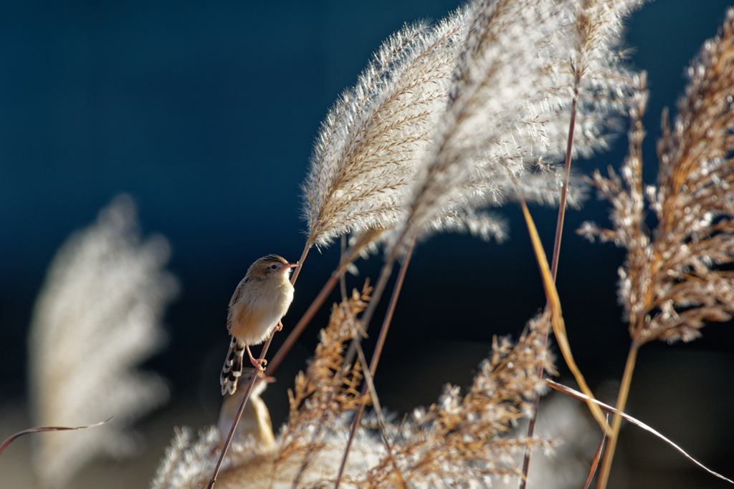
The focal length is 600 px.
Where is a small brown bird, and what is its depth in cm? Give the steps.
Location: (256, 313)
Opposite edges: (222, 394), (278, 255)
Size in the image = √((278 - 222)² + (394 - 255)²) = 150 px
Physical size ≈ 10.9 cm
Distance from the camera = focal length · physical size / size in the image = 600 · 10.9 / 150 = 43.6 cm
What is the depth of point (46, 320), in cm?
48.4
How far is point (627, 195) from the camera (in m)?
0.300
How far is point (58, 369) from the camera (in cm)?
46.8
